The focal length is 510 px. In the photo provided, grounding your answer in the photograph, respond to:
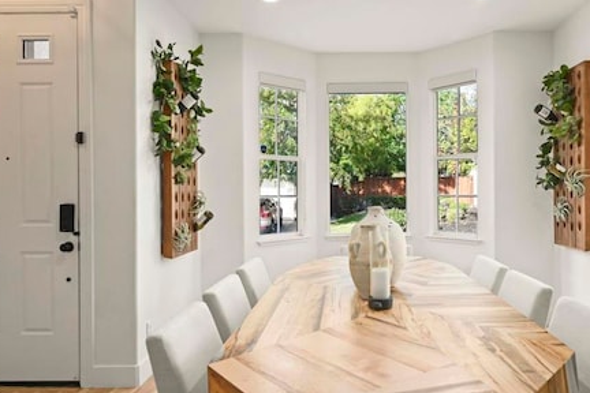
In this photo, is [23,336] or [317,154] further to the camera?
[317,154]

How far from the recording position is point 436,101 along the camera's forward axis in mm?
5138

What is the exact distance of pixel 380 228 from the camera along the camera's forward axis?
208 centimetres

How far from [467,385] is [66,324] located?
9.76ft

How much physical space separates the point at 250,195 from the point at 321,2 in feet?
6.06

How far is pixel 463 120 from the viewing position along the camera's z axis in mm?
4907

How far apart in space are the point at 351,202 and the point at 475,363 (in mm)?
4200

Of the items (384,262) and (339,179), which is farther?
(339,179)

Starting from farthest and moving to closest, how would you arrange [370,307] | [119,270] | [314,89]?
[314,89], [119,270], [370,307]

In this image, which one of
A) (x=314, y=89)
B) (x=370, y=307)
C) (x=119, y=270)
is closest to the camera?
(x=370, y=307)

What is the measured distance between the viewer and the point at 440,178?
5119mm

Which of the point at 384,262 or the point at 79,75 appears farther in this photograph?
the point at 79,75

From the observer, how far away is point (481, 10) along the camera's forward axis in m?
3.94

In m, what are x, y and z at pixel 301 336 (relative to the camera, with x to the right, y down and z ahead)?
(0.02, 0.44, 1.61)

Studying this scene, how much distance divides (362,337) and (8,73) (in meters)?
3.09

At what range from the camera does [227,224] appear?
15.7 ft

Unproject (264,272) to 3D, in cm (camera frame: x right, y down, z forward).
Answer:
(-18, 46, 312)

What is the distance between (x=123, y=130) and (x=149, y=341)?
7.09 feet

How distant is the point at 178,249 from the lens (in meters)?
3.94

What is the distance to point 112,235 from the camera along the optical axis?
3.42 metres

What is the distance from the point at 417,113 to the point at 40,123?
341 cm

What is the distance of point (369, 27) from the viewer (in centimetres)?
445

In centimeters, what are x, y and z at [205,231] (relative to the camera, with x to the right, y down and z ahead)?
(-80, 32, 478)
